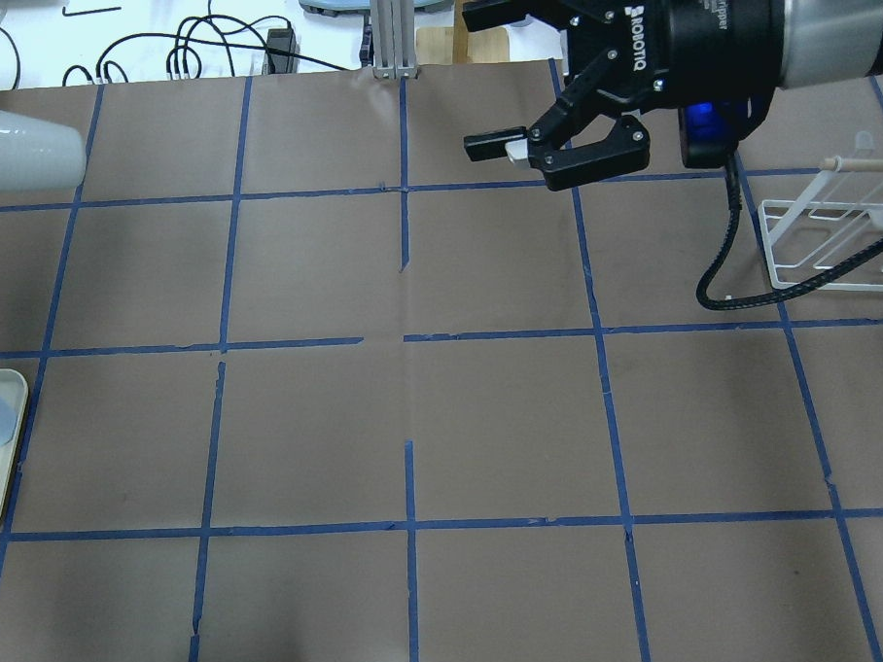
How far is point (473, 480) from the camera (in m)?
0.80
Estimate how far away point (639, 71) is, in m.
0.38
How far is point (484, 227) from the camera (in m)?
0.95
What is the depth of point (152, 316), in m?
0.92
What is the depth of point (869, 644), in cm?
71.6
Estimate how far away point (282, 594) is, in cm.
76.2
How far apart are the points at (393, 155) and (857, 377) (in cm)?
67.5
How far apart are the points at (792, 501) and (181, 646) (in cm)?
70.4
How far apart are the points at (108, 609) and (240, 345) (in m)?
0.35
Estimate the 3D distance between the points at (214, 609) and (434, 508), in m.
0.27
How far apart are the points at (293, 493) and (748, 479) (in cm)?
53.2
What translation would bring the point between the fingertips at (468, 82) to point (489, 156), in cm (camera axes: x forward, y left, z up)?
-2.1, -1.0, -5.3
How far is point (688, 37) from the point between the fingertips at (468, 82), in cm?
12.9
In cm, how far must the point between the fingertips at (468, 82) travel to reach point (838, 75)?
20.1
